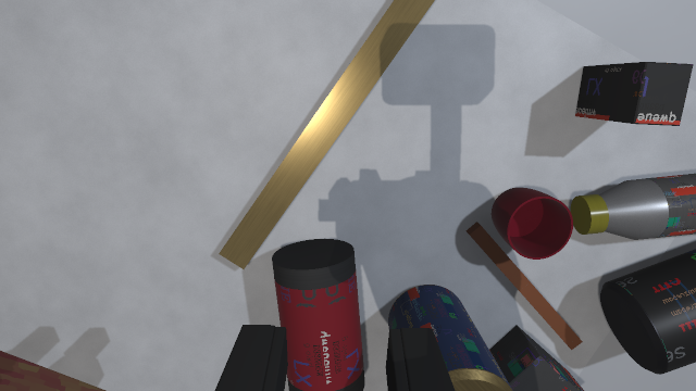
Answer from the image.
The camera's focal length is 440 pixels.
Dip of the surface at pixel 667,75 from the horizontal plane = 0 degrees
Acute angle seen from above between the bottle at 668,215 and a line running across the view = 6 degrees
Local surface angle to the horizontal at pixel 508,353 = 90 degrees
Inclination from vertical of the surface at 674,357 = 79 degrees
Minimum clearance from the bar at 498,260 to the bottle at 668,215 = 53 millimeters
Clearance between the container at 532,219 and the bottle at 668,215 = 17 millimeters
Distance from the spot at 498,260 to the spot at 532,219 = 42 millimeters
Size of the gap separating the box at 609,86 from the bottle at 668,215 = 46 millimeters
